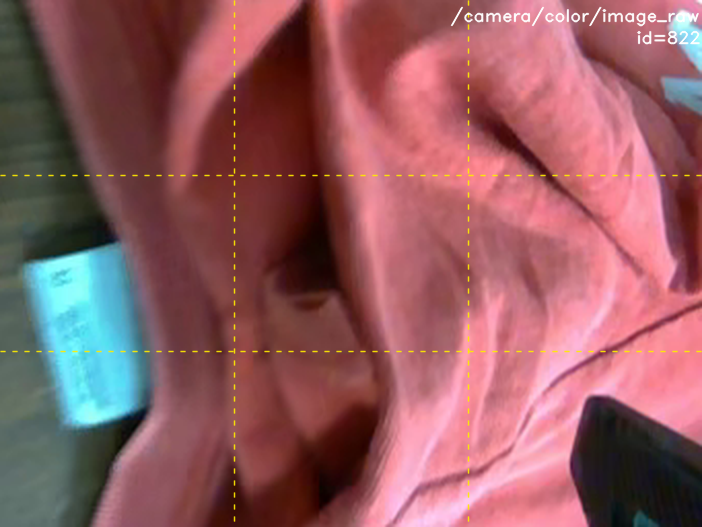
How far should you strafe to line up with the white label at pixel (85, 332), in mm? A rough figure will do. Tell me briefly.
Approximately 32mm left.
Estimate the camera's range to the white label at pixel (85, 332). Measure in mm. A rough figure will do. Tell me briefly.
129mm, roughly.
